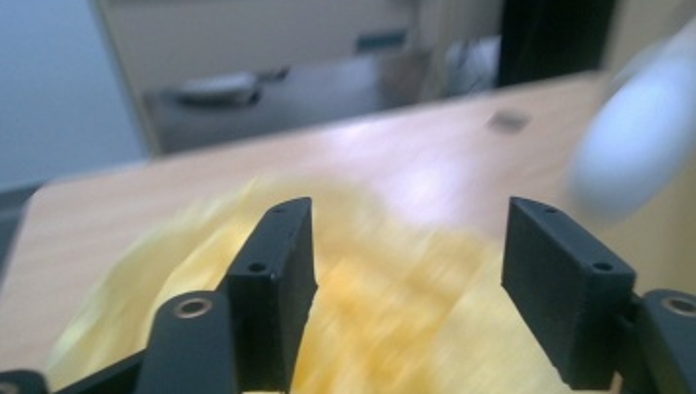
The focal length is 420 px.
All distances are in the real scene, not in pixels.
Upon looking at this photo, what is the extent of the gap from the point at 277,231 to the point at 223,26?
4.812ft

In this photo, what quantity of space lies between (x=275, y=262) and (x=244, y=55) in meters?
1.516

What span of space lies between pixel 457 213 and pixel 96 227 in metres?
0.333

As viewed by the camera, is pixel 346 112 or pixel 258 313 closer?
pixel 258 313

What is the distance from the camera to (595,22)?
53.08 inches

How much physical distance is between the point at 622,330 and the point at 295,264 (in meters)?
0.060

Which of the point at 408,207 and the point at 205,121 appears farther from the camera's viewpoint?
the point at 205,121

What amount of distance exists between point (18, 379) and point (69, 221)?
406mm

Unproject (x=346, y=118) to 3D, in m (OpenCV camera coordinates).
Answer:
(-0.007, -0.356, 1.920)

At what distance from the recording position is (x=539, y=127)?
540 millimetres

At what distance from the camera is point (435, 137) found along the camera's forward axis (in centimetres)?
52.2

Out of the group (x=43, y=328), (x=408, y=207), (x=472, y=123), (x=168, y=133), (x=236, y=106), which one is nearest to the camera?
(x=43, y=328)

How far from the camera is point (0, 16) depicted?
45.47 inches

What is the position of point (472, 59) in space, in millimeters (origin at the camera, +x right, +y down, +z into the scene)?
(617, -678, 2070)

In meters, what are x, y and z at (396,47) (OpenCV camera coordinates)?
(0.191, -0.579, 1.644)

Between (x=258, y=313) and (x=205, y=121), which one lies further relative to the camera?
(x=205, y=121)

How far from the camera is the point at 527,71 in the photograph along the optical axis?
1.498 metres

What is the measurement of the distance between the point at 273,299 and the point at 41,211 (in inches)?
17.43

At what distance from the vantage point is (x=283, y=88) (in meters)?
2.180

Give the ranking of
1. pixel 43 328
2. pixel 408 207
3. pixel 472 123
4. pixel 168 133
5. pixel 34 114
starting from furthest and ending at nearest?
pixel 168 133 > pixel 34 114 > pixel 472 123 > pixel 408 207 > pixel 43 328

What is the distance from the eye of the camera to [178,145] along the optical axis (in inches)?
68.80

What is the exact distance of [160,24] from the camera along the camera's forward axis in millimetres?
1326

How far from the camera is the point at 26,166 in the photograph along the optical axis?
4.508 feet
